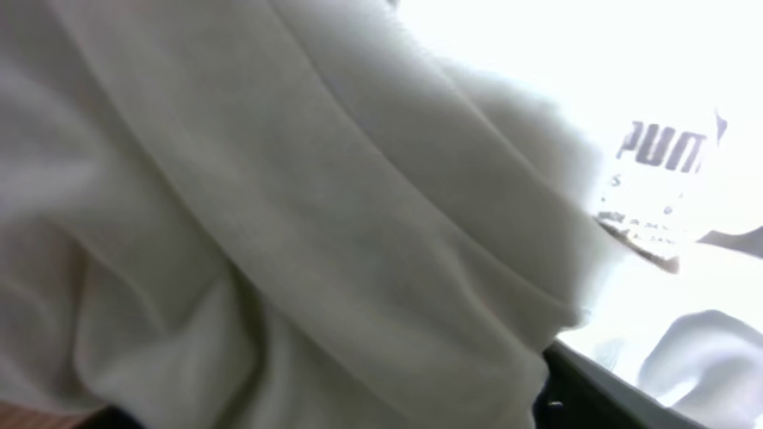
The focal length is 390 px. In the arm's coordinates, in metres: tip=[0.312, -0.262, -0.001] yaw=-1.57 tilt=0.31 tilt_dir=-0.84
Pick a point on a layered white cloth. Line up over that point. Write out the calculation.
Layered white cloth: pixel (305, 255)
Spot straight below the gripper: (381, 352)
Offset right in the picture: about -0.017 m
Offset up in the picture: about 0.025 m
Picture right, in the arm's axes = (cos(yaw), sin(yaw)) = (cos(-1.57), sin(-1.57)) = (0.001, -1.000)
Picture up, in the arm's axes = (-sin(yaw), cos(yaw)) = (1.000, 0.001)
Move = offset right * picture right + offset up * picture up = -0.017 * (0.001, -1.000) + 0.025 * (1.000, 0.001) = (0.025, 0.017) m
Target = tip + move = (0.312, -0.262) + (0.025, 0.017) = (0.337, -0.245) m
Length of the move = sqrt(0.025^2 + 0.017^2) = 0.030 m
Lined up before moving (within 0.02 m)? 0.030 >= 0.02, so no
